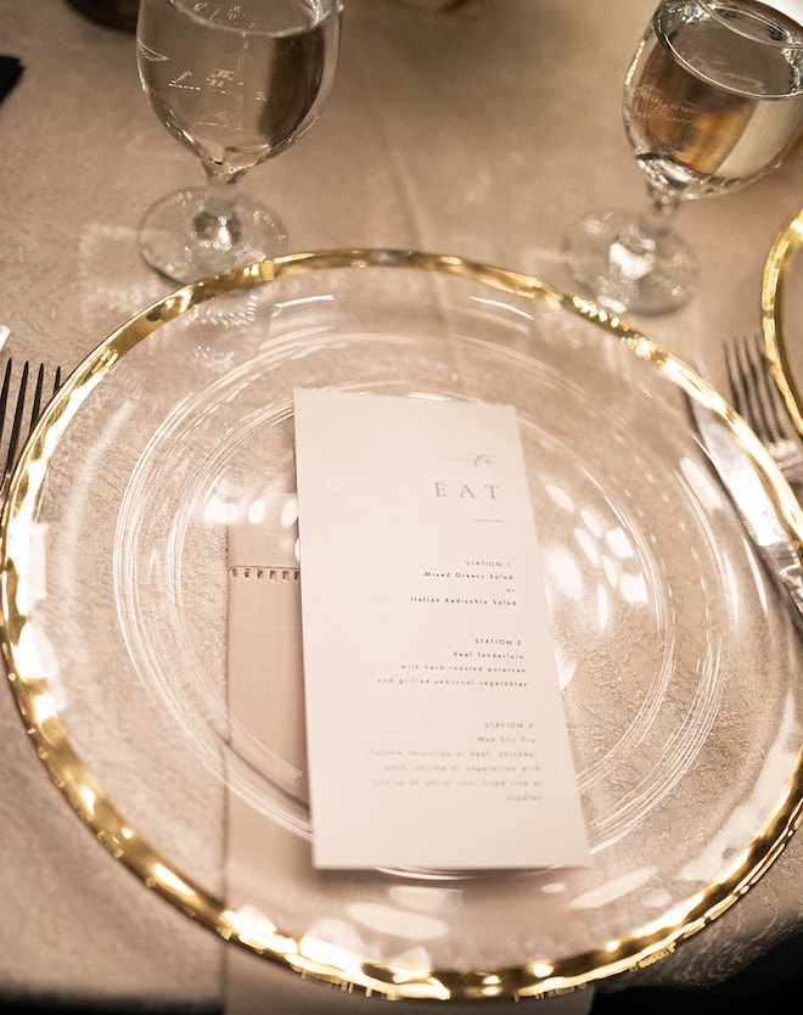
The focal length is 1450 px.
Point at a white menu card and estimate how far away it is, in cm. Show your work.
Location: (426, 641)
Edges: (389, 397), (462, 868)
Apparent span = √((462 - 389)² + (868 - 397)²) = 477 px
True span ≈ 18.2 cm
Distance = focal length × true span / apparent span = 1450 × 18.2 / 477 = 55.3 cm
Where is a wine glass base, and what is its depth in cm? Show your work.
Location: (198, 251)
Edges: (140, 239), (286, 236)
Apparent span = √((286 - 140)² + (239 - 236)²) = 146 px
True span ≈ 6.9 cm
Distance = focal length × true span / apparent span = 1450 × 6.9 / 146 = 68.5 cm
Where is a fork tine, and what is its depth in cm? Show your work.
Location: (742, 386)
Edges: (731, 343), (762, 439)
Apparent span = √((762 - 731)² + (439 - 343)²) = 101 px
True span ≈ 4.9 cm
Distance = focal length × true span / apparent span = 1450 × 4.9 / 101 = 70.3 cm
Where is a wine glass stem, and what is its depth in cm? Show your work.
Location: (218, 212)
Edges: (218, 168), (218, 250)
Apparent span = 250 - 168 = 82 px
True span ≈ 3.8 cm
Distance = focal length × true span / apparent span = 1450 × 3.8 / 82 = 67.2 cm
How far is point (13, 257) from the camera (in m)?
0.648
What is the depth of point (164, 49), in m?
0.589
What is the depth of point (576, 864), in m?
0.515
